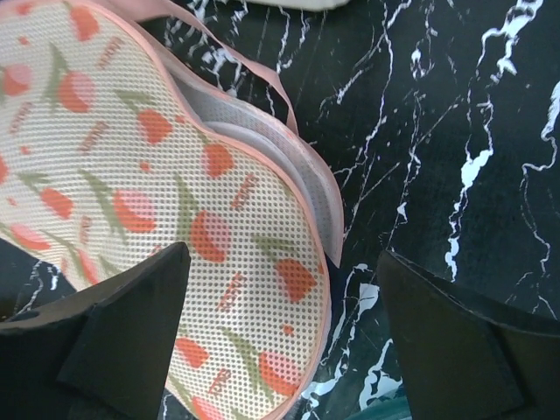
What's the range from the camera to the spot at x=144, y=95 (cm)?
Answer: About 20.5 centimeters from the camera.
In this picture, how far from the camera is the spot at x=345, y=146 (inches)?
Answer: I'd say 9.3 inches.
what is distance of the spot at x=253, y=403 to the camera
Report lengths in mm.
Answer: Estimated at 190 millimeters.
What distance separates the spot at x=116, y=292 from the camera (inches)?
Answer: It's roughly 3.8 inches from the lens.
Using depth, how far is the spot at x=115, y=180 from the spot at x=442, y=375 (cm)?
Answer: About 18.5 centimeters, straight-line.
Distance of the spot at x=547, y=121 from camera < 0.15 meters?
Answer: No
